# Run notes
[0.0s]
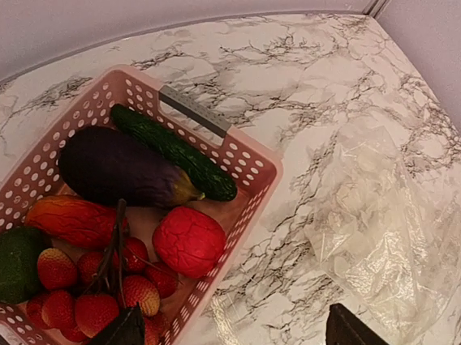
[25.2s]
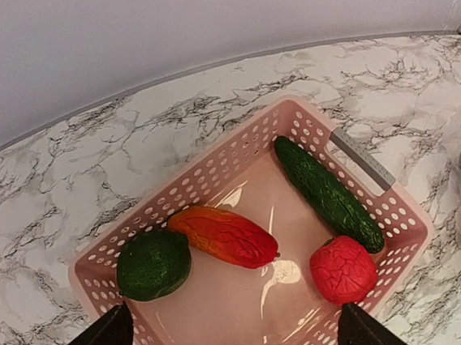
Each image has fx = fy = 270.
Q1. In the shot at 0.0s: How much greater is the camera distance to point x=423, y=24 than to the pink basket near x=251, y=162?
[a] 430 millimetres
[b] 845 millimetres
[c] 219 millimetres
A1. [c]

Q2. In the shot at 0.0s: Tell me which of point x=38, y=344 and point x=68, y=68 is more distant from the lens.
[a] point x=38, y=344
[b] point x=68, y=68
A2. [b]

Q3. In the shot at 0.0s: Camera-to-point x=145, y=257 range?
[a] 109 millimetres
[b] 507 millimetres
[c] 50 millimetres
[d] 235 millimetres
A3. [d]

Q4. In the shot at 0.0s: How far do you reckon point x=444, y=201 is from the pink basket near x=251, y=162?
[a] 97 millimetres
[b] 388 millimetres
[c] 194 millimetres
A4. [b]

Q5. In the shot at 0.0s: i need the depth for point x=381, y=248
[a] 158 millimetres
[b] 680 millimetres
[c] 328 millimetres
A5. [c]

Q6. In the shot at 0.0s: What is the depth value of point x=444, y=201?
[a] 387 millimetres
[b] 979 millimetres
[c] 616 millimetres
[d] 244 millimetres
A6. [a]

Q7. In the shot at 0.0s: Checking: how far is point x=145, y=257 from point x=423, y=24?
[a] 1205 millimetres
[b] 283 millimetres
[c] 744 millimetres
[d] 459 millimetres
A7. [c]

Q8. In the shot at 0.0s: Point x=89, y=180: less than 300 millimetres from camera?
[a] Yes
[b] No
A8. [a]

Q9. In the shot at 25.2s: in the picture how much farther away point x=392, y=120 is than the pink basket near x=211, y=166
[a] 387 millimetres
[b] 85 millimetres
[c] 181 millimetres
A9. [b]

